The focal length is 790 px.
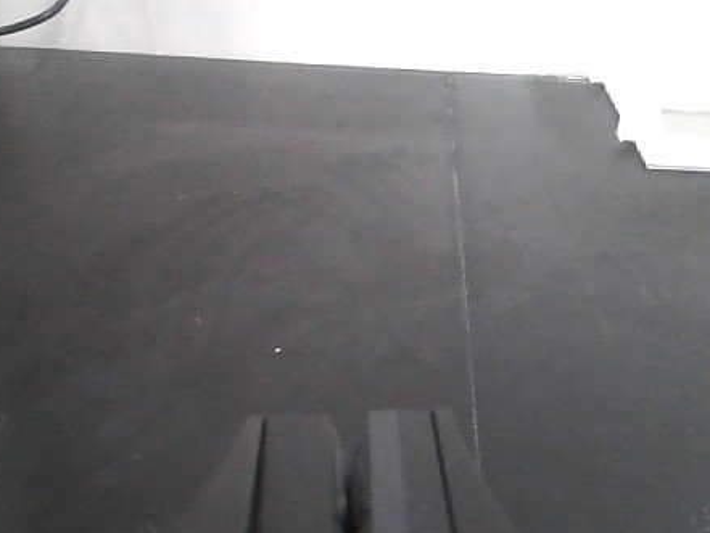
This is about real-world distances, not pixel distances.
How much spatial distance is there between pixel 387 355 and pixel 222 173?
0.226 meters

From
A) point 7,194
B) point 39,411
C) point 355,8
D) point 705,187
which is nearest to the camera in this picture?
point 39,411

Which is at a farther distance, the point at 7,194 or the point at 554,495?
the point at 7,194

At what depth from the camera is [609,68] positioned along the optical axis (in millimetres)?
723

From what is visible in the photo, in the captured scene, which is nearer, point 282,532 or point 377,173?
point 282,532

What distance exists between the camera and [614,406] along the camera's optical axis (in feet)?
1.179

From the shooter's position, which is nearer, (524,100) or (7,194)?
(7,194)

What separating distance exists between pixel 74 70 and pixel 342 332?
462 millimetres

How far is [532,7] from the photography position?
725mm

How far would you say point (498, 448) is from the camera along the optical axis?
1.094ft

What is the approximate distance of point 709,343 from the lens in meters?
0.401

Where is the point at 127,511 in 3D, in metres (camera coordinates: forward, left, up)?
(0.299, 0.086, -0.093)

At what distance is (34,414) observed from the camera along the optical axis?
13.46 inches

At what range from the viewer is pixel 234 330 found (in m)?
0.397

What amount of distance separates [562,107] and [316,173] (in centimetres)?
24.7

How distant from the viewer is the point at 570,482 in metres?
0.320

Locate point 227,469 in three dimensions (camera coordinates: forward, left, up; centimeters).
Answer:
(9.7, 1.6, -2.5)

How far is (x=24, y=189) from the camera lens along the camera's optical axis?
519mm

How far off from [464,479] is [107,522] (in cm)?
23.7

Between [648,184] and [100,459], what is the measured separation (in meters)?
0.410

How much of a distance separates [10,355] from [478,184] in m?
0.320

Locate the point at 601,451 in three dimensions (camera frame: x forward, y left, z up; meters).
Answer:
(0.335, -0.104, -0.078)

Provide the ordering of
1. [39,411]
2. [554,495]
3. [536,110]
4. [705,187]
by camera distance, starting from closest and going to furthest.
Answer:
[554,495] → [39,411] → [705,187] → [536,110]
